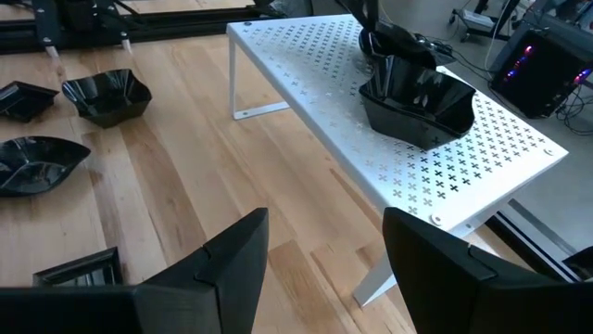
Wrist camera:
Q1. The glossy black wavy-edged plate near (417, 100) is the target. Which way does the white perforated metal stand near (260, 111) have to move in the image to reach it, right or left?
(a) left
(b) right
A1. (b)

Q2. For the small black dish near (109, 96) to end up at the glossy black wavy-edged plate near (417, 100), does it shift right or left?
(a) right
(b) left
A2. (a)

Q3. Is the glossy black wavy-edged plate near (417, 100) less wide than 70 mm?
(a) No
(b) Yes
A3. (a)

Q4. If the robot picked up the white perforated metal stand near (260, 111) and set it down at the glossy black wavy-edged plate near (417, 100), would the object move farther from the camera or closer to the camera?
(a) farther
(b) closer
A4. (b)

